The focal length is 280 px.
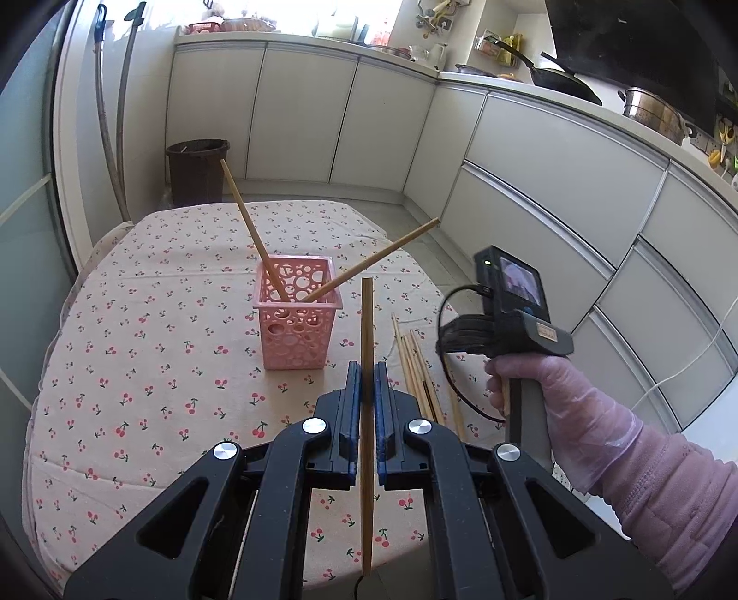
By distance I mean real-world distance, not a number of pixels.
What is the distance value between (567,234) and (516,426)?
66.9cm

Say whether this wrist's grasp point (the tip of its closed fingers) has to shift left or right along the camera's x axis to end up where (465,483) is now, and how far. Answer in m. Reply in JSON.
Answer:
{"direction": "right", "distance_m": 0.023}

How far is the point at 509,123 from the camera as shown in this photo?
74.3 cm

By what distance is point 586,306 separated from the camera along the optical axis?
0.583 meters

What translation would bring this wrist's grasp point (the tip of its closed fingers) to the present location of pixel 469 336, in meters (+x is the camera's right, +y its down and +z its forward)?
(0.093, -0.002, 0.118)

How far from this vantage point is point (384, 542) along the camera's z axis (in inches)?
7.04

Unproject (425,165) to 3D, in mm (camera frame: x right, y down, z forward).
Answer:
(268, -648, 1237)

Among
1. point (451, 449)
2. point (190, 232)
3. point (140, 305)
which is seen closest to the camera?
point (451, 449)

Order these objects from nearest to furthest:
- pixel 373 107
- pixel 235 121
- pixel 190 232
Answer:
pixel 190 232, pixel 235 121, pixel 373 107

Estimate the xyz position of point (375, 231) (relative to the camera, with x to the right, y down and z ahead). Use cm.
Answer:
(1.4, -14.4, 57.7)

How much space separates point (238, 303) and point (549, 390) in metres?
0.364

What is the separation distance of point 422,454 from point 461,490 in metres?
0.019

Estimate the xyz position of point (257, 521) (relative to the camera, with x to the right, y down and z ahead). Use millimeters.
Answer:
(-23, 45, 41)

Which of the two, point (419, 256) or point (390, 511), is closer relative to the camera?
point (390, 511)

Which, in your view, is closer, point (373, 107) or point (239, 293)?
point (239, 293)

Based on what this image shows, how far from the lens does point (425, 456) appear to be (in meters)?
0.070

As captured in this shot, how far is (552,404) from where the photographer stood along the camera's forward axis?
186 millimetres

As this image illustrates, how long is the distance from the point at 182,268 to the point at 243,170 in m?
0.949

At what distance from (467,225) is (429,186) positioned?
0.332 m

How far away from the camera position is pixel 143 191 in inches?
28.86

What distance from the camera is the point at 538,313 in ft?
0.817

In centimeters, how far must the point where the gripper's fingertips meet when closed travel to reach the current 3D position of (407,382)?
20.5

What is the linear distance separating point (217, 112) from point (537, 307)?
128.5 cm

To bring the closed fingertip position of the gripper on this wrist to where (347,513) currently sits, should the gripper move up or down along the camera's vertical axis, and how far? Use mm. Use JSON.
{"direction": "down", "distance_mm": 148}

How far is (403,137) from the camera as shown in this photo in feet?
4.014

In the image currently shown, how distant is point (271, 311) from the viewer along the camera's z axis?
0.232 meters

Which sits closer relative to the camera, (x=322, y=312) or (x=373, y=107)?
(x=322, y=312)
